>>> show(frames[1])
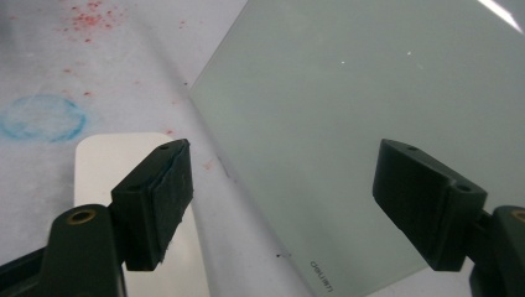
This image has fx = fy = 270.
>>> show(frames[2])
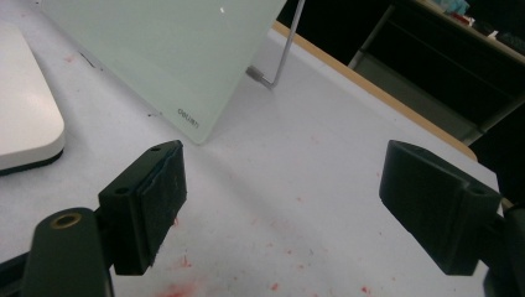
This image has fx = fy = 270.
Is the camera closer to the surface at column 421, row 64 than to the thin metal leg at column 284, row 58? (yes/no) no
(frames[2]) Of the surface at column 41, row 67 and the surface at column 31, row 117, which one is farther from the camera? the surface at column 41, row 67
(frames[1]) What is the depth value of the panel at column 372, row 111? 156 mm
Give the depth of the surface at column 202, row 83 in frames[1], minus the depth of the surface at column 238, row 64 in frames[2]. 55 mm
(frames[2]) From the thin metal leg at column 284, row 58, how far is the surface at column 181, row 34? 110 mm
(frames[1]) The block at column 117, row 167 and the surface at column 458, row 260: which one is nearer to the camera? the surface at column 458, row 260
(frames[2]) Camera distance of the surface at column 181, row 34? 198 mm
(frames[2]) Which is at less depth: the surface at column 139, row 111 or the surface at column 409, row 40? the surface at column 139, row 111
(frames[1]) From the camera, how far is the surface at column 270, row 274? 186 mm
